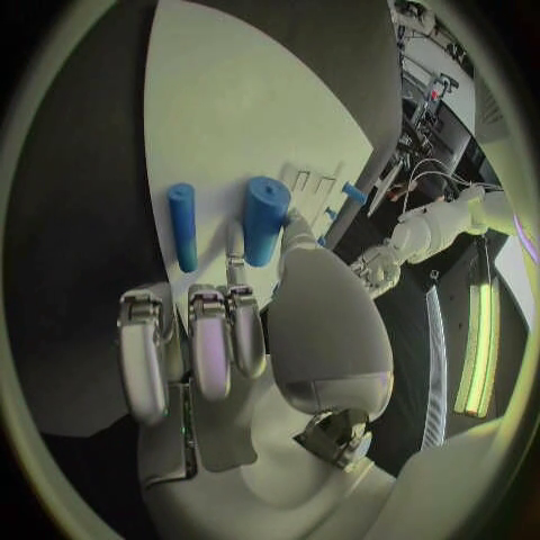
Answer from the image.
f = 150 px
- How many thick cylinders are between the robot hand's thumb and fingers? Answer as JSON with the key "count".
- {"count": 1}
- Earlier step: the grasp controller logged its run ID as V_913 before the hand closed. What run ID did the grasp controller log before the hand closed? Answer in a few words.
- Run ID V_913
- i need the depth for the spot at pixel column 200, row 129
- 6.2 cm.
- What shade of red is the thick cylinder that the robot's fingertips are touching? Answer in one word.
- Blue
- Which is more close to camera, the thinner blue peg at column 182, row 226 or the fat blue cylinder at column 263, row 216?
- Pretty sure it's the thinner blue peg.
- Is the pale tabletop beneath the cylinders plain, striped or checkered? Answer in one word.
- Plain
